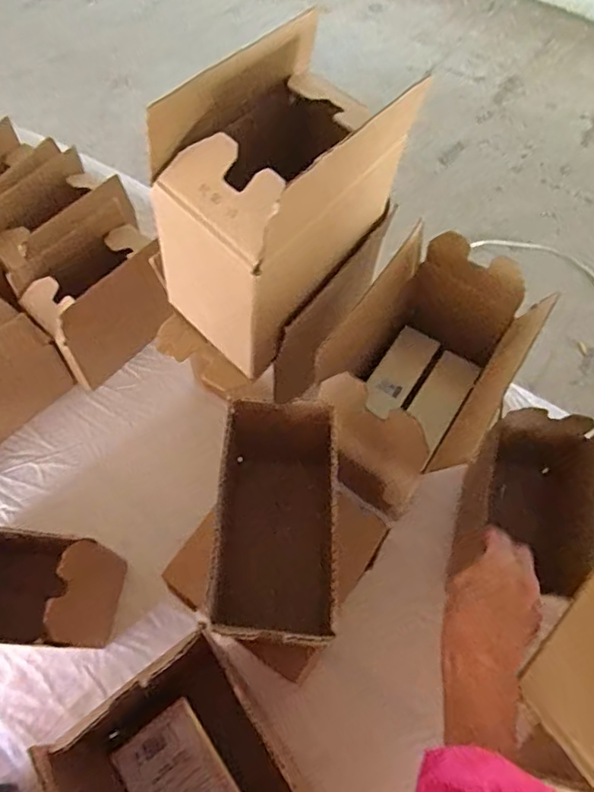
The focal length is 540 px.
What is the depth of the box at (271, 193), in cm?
52.3
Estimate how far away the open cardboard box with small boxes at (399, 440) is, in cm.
62.0
